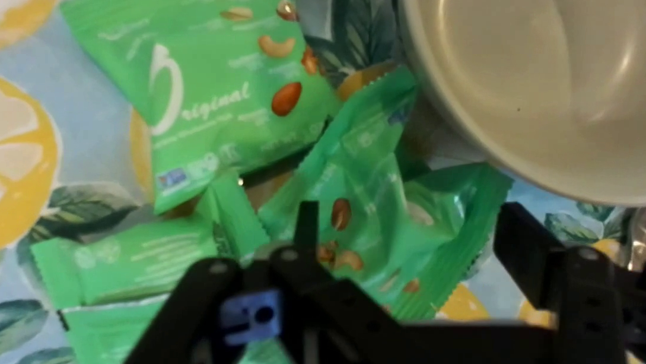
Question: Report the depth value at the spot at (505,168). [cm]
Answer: Around 13.4 cm.

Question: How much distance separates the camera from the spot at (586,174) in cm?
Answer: Around 15.0 cm.

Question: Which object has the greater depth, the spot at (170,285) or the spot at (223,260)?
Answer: The spot at (170,285).

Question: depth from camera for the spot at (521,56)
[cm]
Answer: Around 19.2 cm.

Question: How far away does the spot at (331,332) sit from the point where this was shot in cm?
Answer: Around 9.0 cm.

